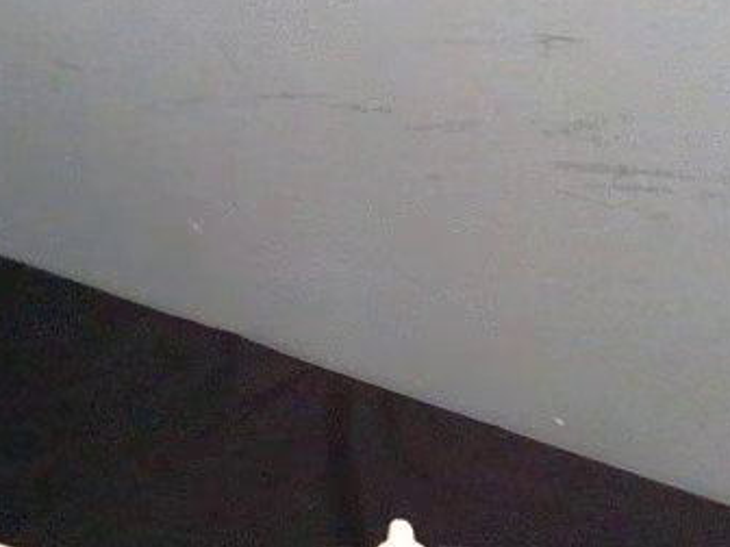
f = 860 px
What's the distance to point (335, 192) from the camera position? Answer: 20.5 inches.
How far do you reckon point (257, 387) is from point (463, 166)? Answer: 7.7 inches.
For my depth test, please say which of point (255, 226) and point (687, 265) is the farther object. Answer: Point (255, 226).
What distance is point (9, 456) from the camera at? Answer: 19.2 inches.
If I'm looking through this camera, how far away is point (257, 387)? Answer: 21.3 inches.
